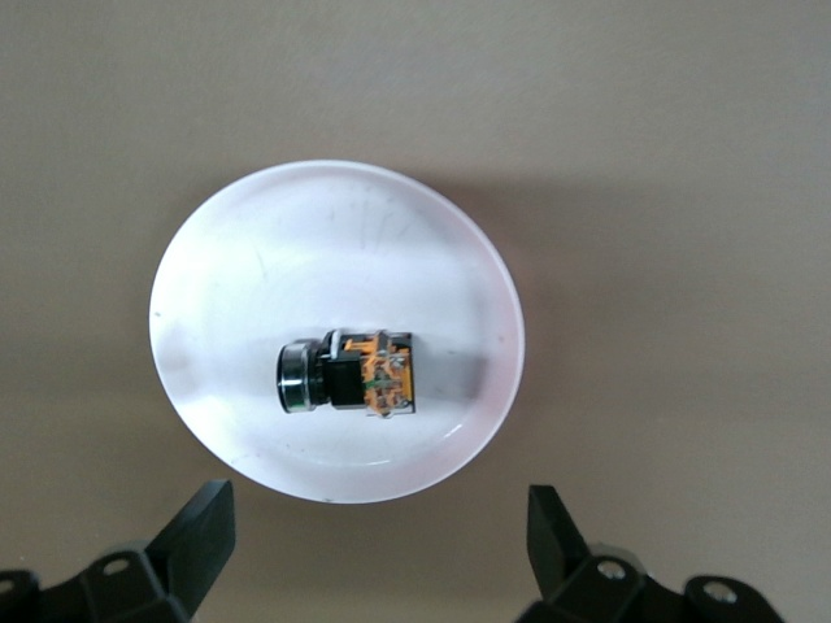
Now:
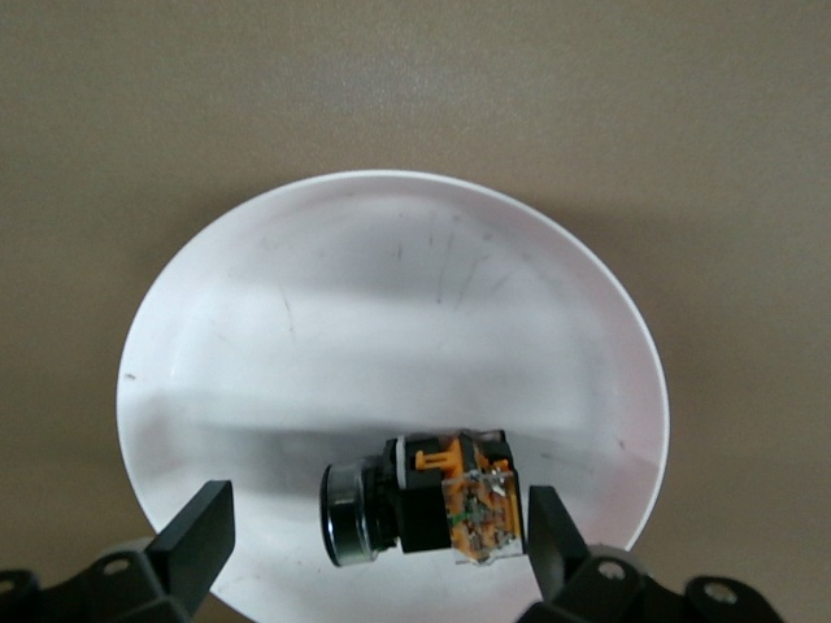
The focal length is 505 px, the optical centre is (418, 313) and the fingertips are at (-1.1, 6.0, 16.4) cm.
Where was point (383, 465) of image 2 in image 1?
[323, 347]
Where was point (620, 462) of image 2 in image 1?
[501, 350]
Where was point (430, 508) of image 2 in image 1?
[351, 375]
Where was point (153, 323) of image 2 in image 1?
[169, 278]
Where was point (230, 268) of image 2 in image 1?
[217, 235]
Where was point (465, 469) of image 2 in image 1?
[377, 350]
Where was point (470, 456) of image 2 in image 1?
[384, 344]
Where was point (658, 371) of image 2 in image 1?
[510, 288]
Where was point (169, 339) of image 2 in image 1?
[180, 288]
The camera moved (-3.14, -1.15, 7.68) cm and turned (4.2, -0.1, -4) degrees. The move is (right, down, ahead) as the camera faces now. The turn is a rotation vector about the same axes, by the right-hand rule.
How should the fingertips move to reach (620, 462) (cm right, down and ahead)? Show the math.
In image 1: (501, 350)
Lens distortion: small
With the camera's turn undone = (501, 350) rotated by (-4.2, 0.1, 4) degrees = (499, 393)
Disparity in x = 499 - 620 = -121 px
Pixels from centre = 499 - 418 = 81 px
Depth = (focal length × move right - pixels from centre × move ahead) / disparity = (505 × (-3.14) - 81 × 7.68) / (-121) = (-1585.7 - 622.08) / (-121) = -2207.78 / (-121) = 18.2 cm
Right of the camera = (x - centre x) × depth / focal length = (620 - 418) × 18.2 / 505 = 7.3 cm
Down from the camera = (y - centre y) × depth / focal length = (462 - 313) × 18.2 / 505 = 5.4 cm
From the fingertips = (right, down, depth) - fingertips = (7.3, 5.4, 18.2) - (-1.1, 6.0, 16.4) = (8.4, -0.6, 1.8) cm
Would the fingertips close on that exact spot? no
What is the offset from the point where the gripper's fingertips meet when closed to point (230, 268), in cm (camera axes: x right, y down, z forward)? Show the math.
In image 1: (217, 235)
Lens distortion: small
With the camera's turn undone = (217, 235) rotated by (-4.2, 0.1, 4) degrees = (225, 259)
Disparity in y = 259 - 268 = -9 px, too small to triangulate
Depth ≈ 16.1 cm
Right of the camera = (x - centre x) × depth / focal length = (230 - 418) × 16.1 / 505 = -6.0 cm
Down from the camera = (y - centre y) × depth / focal length = (268 - 313) × 16.1 / 505 = -1.4 cm
From the fingertips = (right, down, depth) - fingertips = (-6.0, -1.4, 16.1) - (-1.1, 6.0, 16.4) = (-4.9, -7.4, -0.3) cm
Would the fingertips close on that exact spot? no
